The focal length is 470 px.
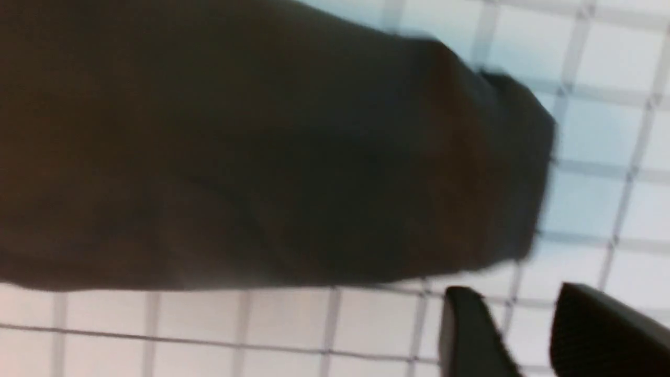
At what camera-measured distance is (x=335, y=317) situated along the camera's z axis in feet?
0.813

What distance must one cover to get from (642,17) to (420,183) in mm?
133

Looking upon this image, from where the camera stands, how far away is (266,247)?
22.7cm

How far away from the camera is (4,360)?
0.245 metres

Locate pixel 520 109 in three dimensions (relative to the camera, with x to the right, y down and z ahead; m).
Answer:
(0.081, -0.040, 0.219)

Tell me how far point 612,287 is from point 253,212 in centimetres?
19.1

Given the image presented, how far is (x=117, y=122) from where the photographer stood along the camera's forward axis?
0.215m

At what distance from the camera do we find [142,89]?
0.213 metres

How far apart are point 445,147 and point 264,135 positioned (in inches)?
3.26

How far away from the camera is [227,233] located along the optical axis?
22.4 centimetres

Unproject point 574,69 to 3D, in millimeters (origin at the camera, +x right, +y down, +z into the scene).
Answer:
(110, -61, 229)

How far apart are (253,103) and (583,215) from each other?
0.174 meters

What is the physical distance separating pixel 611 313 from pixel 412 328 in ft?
0.540

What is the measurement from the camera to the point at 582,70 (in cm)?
22.9

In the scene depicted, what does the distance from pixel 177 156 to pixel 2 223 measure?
8.7cm

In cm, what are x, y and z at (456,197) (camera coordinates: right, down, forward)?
(5.2, 0.0, 22.2)

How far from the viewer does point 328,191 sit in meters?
0.221

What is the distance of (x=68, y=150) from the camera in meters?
0.216
